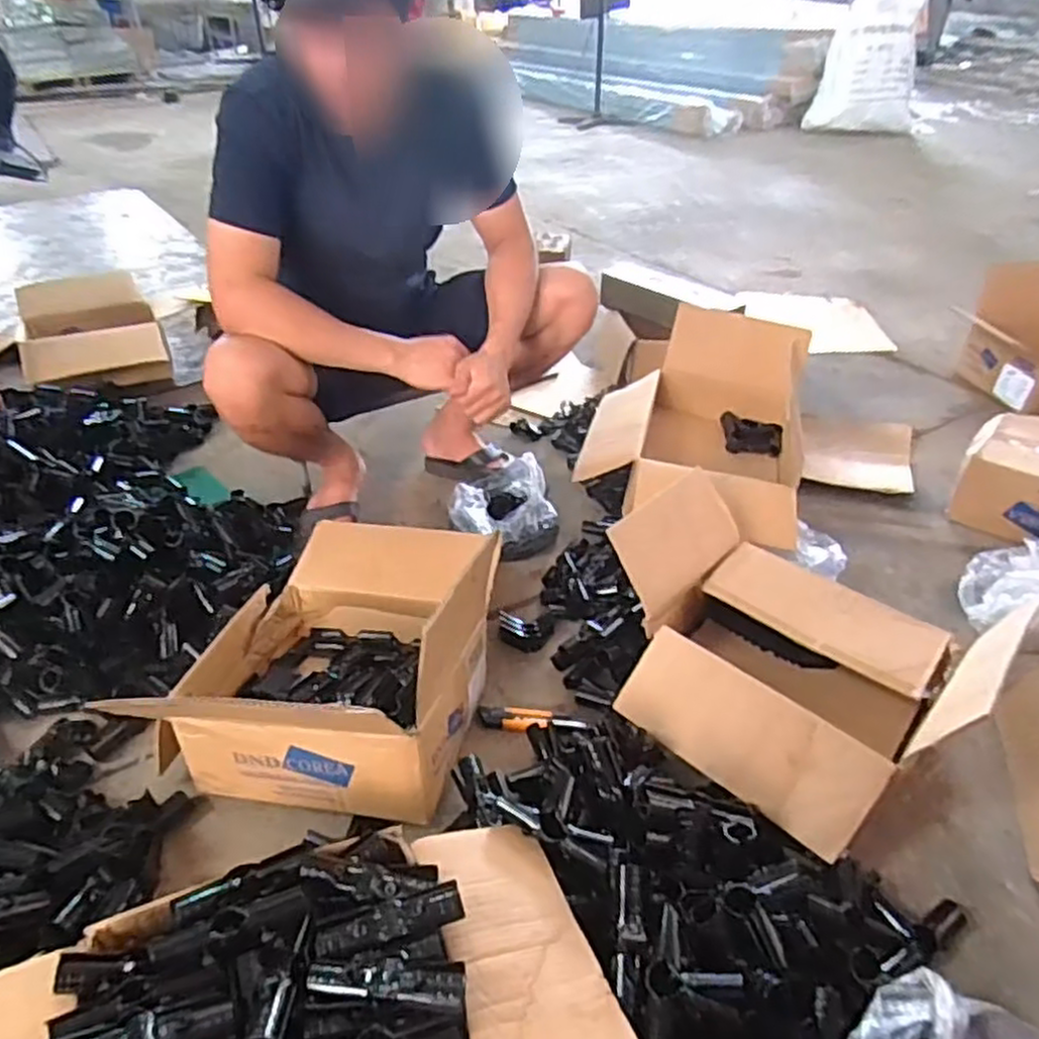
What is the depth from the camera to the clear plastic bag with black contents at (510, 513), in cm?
137.8
